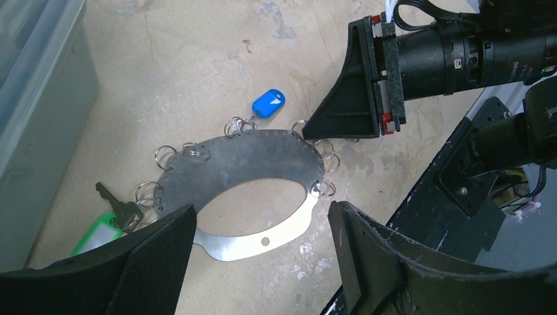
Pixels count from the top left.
- What's the distance from my viewpoint to the surface at (72, 157)?
- 236 mm.
- Is the green-tagged key seen at (99, 233) at less than 500 mm from the camera? Reply YES or NO.
- YES.
- Where along the depth axis is the surface at (155, 141), counting from the camera?
- 262 mm.
- For the blue-tagged key seen at (268, 104) and the surface at (439, 203), which is farther from the camera?
- The surface at (439, 203).
- I'm wondering how far the surface at (21, 241) is from the blue-tagged key seen at (268, 104).
- 226 mm.
- Which has the larger depth value, the surface at (293, 42) or the surface at (423, 85)?
- The surface at (293, 42).
